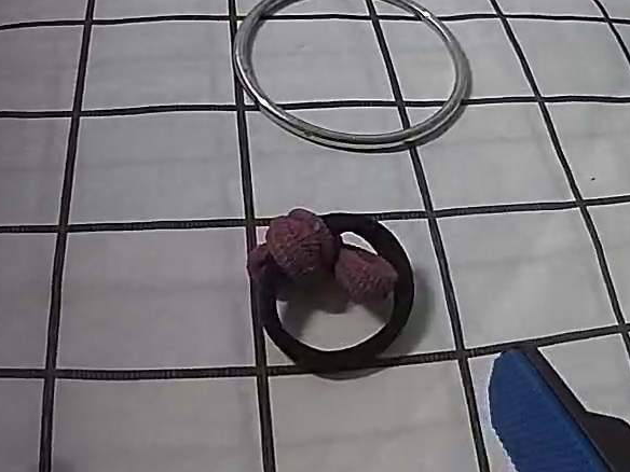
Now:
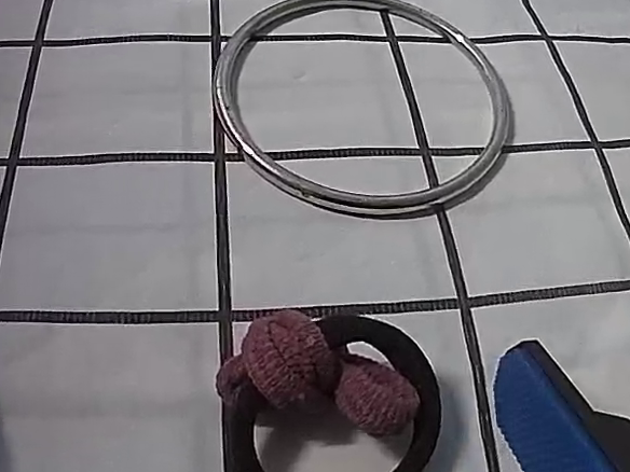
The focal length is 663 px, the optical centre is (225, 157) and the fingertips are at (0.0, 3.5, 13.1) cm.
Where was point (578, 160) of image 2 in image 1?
[525, 111]
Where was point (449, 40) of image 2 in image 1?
[420, 18]
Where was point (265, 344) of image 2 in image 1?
[284, 231]
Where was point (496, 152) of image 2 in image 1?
[457, 104]
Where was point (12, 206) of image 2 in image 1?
[78, 146]
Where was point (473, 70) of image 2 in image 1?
[439, 42]
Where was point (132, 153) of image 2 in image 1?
[170, 105]
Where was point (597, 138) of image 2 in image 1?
[540, 94]
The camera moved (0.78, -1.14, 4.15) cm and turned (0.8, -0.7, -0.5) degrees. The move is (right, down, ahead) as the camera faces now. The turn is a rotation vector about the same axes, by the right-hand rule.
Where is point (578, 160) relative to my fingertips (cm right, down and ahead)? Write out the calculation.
Same point in image 1: (525, 111)
Lens distortion: too large to triangulate
Depth by eye ≈ 14.4 cm
Right of the camera ≈ 8.5 cm
Down from the camera ≈ 0.1 cm
Offset = (right, down, depth) − fingertips = (8.5, 0.1, 14.4) − (0.0, 3.5, 13.1) = (8.5, -3.4, 1.3) cm
Would closing now pinch that exact spot? no
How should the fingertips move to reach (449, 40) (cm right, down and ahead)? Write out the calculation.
Same point in image 1: (420, 18)
Lens distortion: noticeable, but triangulation still works here
With the camera's turn undone = (420, 18) rotated by (-0.8, 0.7, 0.5) degrees = (429, 29)
Parallax in x = 429 − 449 = -20 px
Pixels from centre = 429 − 225 = 204 px
Depth = (focal length × move right − pixels from centre × move ahead) / parallax = (663 × 0.78 − 204 × 4.15) / (-20) = (517.14 − 846.6) / (-20) = -329.46 / (-20) = 16.5 cm
Right of the camera ≈ 5.9 cm
Down from the camera ≈ -3.1 cm
Offset = (right, down, depth) − fingertips = (5.9, -3.1, 16.5) − (0.0, 3.5, 13.1) = (5.9, -6.6, 3.4) cm
Would closing now pinch that exact spot? no
